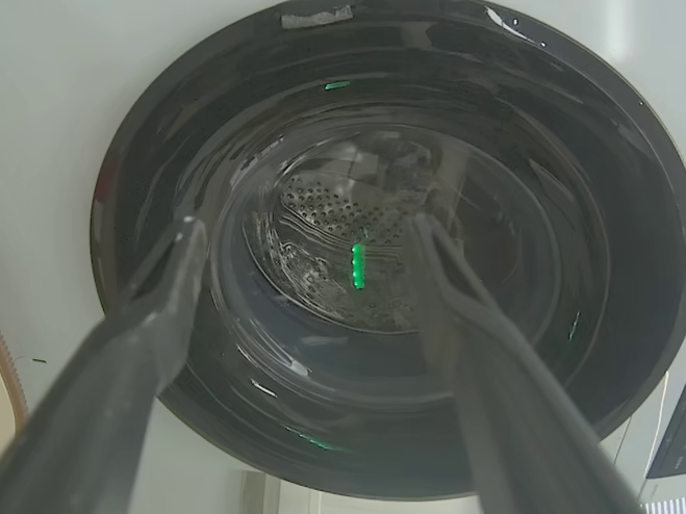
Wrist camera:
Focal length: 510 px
Prompt: which is deeper pixel (407, 32) or pixel (310, 133)
A. pixel (407, 32)
B. pixel (310, 133)
Response: B

Prompt: Can you measure pixel (634, 354) to pixel (249, 455)?
A. 16.1 cm
B. 24.5 cm
C. 37.3 cm
D. 56.6 cm
Response: C

Prompt: camera to pixel (249, 455) distance pls
A. 54.1 cm
B. 88.8 cm
Response: A

Prompt: Could you estimate how far pixel (14, 315) is from the camera?
A. 213.8 cm
B. 109.8 cm
C. 29.0 cm
D. 56.4 cm
Response: D

Prompt: Pixel (273, 146) and pixel (310, 133): distance?
A. 3.3 cm
B. 2.3 cm
Response: A

Prompt: By what amount is pixel (634, 354) deeper than pixel (545, 32)?
A. 4.6 cm
B. 12.1 cm
C. 7.5 cm
D. 19.6 cm
Response: B

Prompt: How far is pixel (545, 32) from pixel (407, 32)?
A. 18.8 cm
B. 4.3 cm
C. 9.0 cm
D. 2.0 cm
Response: C

